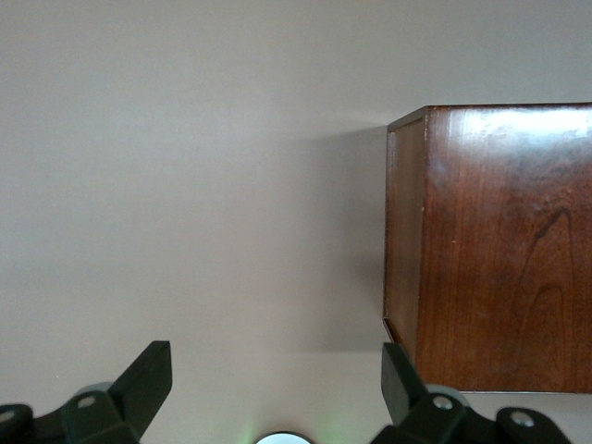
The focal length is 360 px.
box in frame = true
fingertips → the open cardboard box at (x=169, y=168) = not in the image
